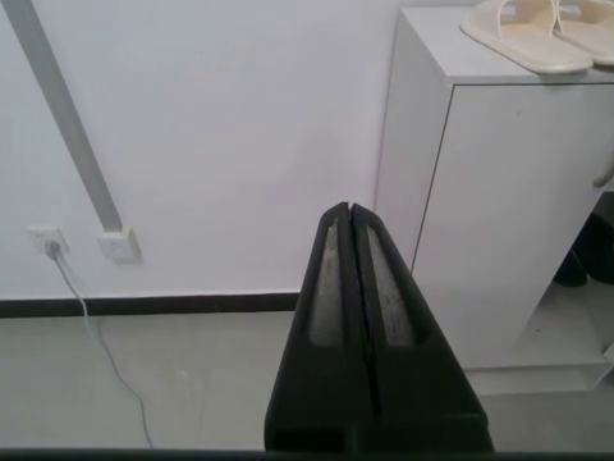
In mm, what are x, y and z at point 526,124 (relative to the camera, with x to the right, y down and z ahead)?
(279, -135, 524)

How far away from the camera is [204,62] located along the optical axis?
2.447ft

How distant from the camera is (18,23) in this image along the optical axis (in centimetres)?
67.6

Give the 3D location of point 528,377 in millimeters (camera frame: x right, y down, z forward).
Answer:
(594, 394, 1090)

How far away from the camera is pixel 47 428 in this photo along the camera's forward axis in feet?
3.15

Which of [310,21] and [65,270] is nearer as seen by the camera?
[310,21]

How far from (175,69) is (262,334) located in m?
0.71

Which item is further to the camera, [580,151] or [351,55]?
[351,55]

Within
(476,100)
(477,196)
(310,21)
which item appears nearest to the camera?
(476,100)

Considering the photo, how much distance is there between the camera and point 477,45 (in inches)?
21.53

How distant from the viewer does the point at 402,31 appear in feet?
2.19

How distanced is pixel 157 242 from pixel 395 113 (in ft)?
2.08

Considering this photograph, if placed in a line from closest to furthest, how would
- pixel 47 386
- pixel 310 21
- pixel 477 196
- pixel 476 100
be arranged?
pixel 476 100 < pixel 477 196 < pixel 310 21 < pixel 47 386

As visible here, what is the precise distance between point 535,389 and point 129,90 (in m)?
1.20

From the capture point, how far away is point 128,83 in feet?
2.49

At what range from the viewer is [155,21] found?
69.8cm

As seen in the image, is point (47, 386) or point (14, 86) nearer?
point (14, 86)

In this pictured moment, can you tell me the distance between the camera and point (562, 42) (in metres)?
0.51

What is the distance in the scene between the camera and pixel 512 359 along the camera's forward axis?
0.96 m

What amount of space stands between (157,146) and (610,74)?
29.78 inches

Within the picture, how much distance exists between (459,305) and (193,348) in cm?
70.1

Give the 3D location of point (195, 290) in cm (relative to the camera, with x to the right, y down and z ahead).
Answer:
(-30.6, 16.2, 112.8)

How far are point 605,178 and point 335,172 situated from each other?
495mm
